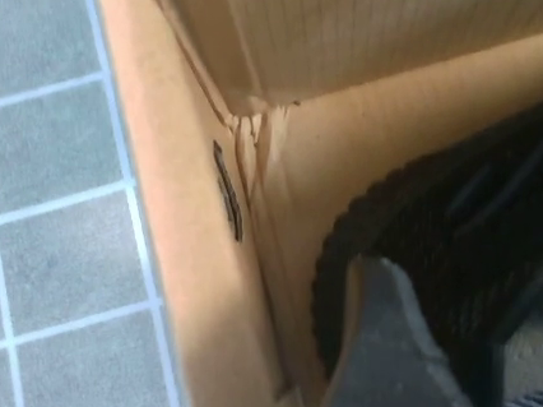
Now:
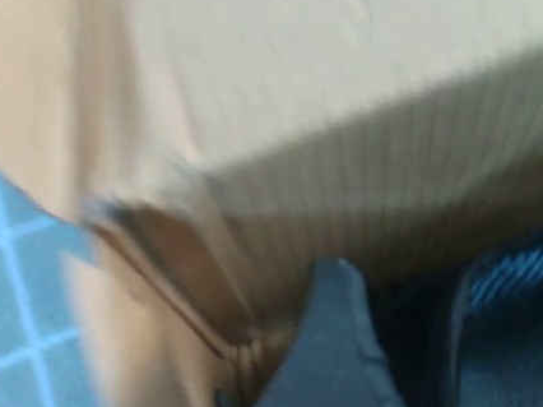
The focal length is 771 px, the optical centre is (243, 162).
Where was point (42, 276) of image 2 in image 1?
hidden
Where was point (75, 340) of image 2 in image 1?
hidden
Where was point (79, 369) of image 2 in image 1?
hidden
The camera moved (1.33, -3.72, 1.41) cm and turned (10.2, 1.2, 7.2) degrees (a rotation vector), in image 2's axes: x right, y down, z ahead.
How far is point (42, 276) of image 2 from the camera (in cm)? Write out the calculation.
Same point in image 1: hidden, so can't triangulate
Depth ≈ 26.2 cm
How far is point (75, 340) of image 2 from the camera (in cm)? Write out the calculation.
Same point in image 1: hidden, so can't triangulate
Depth ≈ 25.2 cm
